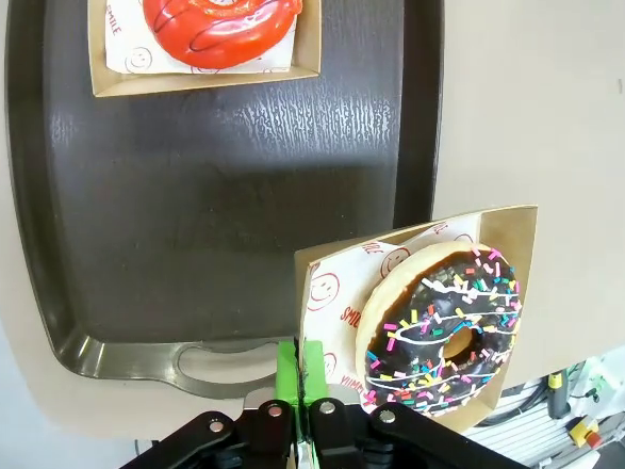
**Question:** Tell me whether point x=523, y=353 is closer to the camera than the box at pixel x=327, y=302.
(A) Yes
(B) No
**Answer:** (B)

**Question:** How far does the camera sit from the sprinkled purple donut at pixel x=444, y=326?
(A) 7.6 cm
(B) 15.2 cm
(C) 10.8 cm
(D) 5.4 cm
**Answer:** (B)

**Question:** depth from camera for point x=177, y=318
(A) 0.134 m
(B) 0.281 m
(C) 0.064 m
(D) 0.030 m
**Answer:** (B)

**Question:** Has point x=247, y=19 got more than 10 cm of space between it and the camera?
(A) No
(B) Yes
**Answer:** (B)

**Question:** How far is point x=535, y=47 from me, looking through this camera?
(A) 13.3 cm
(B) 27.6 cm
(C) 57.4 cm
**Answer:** (B)

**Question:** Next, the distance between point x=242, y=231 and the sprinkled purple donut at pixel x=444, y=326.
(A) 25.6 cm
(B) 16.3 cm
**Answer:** (B)

